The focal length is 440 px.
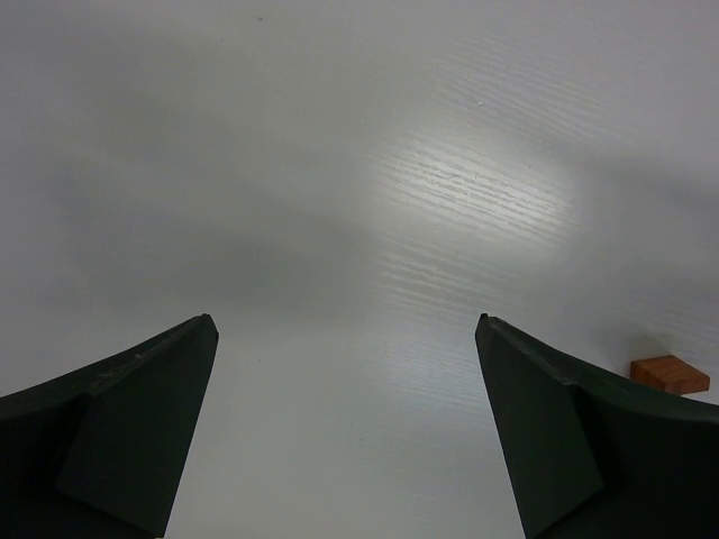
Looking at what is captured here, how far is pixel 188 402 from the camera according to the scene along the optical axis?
125mm

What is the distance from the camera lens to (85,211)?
0.747ft

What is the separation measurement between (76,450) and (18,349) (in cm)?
22.1

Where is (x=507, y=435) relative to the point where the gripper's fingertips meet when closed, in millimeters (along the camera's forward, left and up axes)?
(-32, -45, -26)

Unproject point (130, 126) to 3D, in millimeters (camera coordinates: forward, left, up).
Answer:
(219, 117, 72)

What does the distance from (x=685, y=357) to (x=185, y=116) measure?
337 mm

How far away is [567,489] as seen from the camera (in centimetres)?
8.3

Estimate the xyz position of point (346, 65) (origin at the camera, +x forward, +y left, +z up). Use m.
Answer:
(0.220, 0.009, 0.103)

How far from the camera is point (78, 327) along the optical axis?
244 millimetres

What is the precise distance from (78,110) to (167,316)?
0.11 m

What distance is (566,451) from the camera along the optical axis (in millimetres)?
84

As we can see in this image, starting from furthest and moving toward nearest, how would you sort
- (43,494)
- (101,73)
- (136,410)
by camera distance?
(101,73) → (136,410) → (43,494)

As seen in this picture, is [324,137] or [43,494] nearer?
[43,494]

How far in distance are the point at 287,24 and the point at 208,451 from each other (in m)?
0.25

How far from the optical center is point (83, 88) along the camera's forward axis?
0.21m

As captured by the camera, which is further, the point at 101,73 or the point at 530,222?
the point at 530,222

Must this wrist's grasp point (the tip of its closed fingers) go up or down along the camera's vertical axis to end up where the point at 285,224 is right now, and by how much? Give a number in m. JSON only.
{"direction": "up", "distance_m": 0.043}

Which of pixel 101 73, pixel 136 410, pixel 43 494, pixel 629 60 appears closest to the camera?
pixel 43 494

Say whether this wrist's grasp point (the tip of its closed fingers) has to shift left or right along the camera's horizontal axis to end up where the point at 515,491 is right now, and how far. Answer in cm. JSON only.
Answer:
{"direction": "right", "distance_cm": 4.6}

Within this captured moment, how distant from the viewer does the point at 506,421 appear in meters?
0.12

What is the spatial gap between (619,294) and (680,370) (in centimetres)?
5.8

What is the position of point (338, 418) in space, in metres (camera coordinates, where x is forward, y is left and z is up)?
(0.275, 0.016, -0.093)

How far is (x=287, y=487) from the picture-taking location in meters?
0.29

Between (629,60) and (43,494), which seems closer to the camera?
(43,494)

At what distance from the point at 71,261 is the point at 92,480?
0.627ft

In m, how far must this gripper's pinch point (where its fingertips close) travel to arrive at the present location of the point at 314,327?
0.11

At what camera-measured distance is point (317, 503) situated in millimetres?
291
